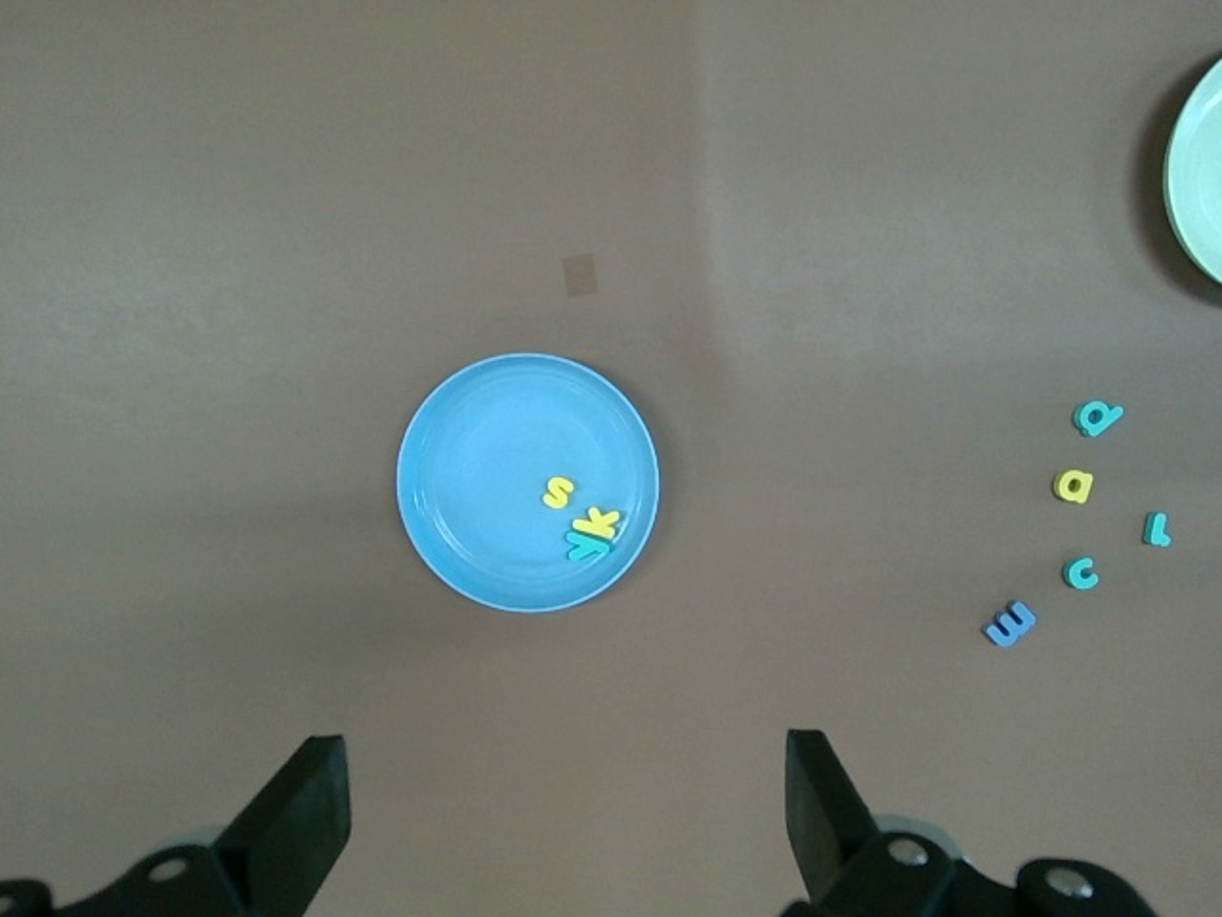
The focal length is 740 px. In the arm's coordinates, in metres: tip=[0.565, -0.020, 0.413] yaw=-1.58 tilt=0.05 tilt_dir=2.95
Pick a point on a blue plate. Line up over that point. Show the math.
Blue plate: at (520, 421)
Going straight down, the gripper lands at: (609, 473)
Offset right in the picture ≈ -0.067 m
Offset up in the picture ≈ 0.041 m
Picture right, in the arm's axes = (cos(yaw), sin(yaw)) = (cos(-1.58), sin(-1.58)) = (-0.009, -1.000)
Picture up, in the arm's axes = (-sin(yaw), cos(yaw)) = (1.000, -0.009)
Move = offset right × picture right + offset up × picture up = -0.067 × (-0.009, -1.000) + 0.041 × (1.000, -0.009) = (0.042, 0.067) m
Target = tip + move = (0.565, -0.020) + (0.042, 0.067) = (0.607, 0.047) m
Distance to move = √(0.042² + 0.067²) = 0.079 m
Lined up before moving (within 0.02 m)? 0.079 ≥ 0.02, so no
